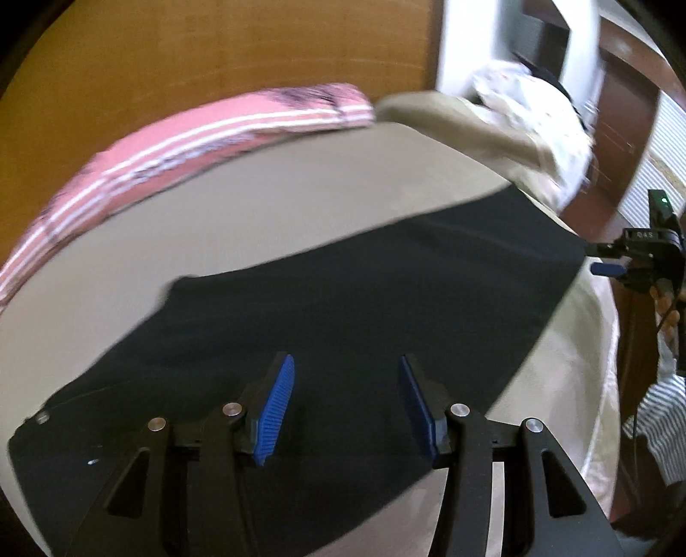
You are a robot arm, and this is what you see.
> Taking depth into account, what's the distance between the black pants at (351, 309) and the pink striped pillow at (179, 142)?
Looks like 361mm.
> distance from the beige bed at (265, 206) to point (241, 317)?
They're about 167mm apart.
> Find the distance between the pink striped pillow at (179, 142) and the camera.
The depth is 299mm.
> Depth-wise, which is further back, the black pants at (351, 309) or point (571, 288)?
Point (571, 288) is further.
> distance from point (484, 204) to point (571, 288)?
It's about 188mm.
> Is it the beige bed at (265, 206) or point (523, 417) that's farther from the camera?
The beige bed at (265, 206), it's more distant.
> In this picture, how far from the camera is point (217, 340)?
Approximately 193mm.
